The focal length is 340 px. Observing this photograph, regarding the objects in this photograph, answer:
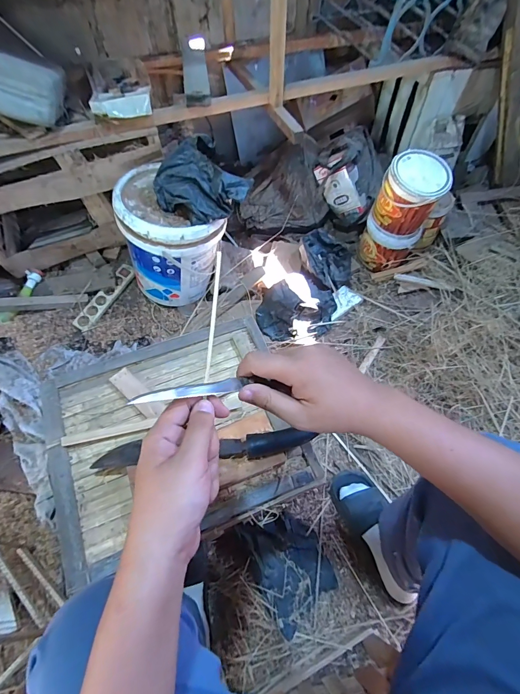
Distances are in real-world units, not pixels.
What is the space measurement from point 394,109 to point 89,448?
162.7 centimetres

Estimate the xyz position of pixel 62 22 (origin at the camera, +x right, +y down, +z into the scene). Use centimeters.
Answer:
(-67.2, -110.5, 115.8)

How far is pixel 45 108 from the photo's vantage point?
2.734 ft

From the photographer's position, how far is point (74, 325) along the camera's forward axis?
110.4cm

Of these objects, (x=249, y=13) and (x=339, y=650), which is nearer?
(x=339, y=650)

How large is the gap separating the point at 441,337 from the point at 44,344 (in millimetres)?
1207

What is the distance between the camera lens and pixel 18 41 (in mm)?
1107

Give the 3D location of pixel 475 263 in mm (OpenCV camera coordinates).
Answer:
(745, -289, 1178)

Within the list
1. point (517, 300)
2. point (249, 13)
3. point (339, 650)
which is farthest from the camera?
point (249, 13)

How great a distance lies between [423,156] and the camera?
1023 millimetres

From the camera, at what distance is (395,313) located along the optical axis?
1.15m

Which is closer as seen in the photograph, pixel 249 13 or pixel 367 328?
pixel 367 328

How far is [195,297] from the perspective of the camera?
1.17 metres

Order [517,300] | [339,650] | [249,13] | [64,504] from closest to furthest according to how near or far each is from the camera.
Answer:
1. [64,504]
2. [339,650]
3. [517,300]
4. [249,13]

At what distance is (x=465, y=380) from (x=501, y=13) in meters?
1.15

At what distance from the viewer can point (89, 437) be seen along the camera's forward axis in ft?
1.79

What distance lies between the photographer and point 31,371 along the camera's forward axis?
0.93m

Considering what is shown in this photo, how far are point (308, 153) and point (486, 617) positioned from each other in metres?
1.40

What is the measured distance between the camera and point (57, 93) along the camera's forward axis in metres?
0.86

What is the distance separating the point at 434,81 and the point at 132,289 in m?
1.29

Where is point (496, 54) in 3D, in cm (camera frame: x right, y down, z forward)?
(80.0, -98.9, 115.0)

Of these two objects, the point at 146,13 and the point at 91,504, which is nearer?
the point at 91,504

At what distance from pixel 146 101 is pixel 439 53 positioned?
3.332 ft
